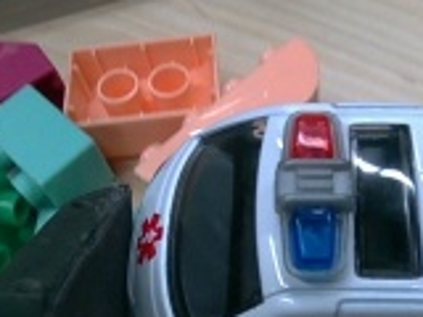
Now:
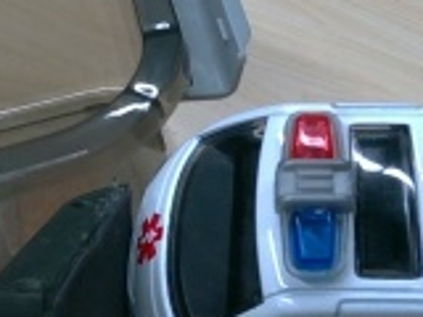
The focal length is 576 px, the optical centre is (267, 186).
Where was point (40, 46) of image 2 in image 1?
out of view
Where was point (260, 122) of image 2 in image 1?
on the gripper
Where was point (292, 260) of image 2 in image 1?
moved
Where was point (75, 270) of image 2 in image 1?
on the gripper
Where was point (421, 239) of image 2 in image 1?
moved
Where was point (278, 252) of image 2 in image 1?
moved
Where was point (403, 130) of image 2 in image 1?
on the gripper
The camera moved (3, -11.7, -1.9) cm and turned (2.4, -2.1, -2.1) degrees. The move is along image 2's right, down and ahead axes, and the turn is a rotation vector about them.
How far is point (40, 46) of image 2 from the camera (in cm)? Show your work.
Same point in image 1: out of view, so can't triangulate
Depth by eye ≈ 33.7 cm
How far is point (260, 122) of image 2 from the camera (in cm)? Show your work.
Same point in image 1: it moves with the camera, so can't triangulate
Depth by eye ≈ 8.9 cm
